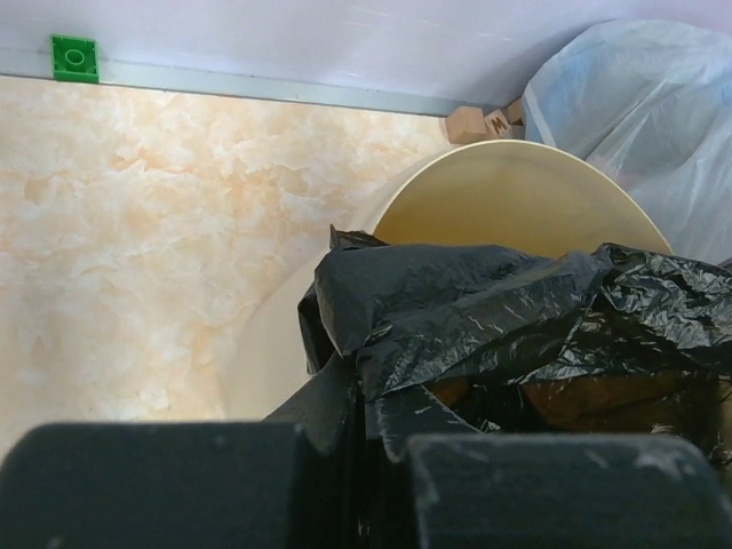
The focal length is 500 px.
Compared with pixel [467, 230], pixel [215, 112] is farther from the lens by 5.2 inches.
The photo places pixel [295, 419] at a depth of 3.2 inches.
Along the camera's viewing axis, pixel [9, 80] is 14.5 inches out.
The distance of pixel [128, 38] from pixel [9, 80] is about 3.7 inches.
